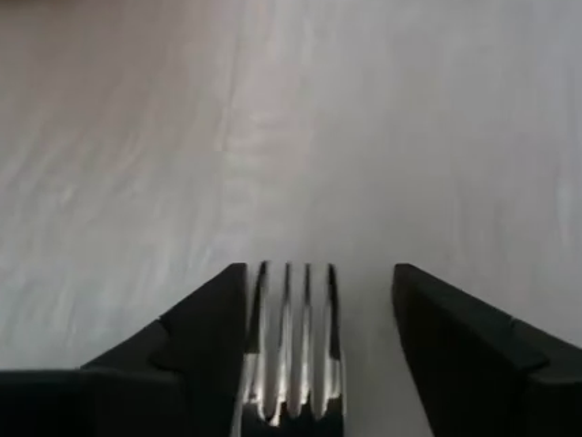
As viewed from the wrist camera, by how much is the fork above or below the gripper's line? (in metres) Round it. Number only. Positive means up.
-0.02
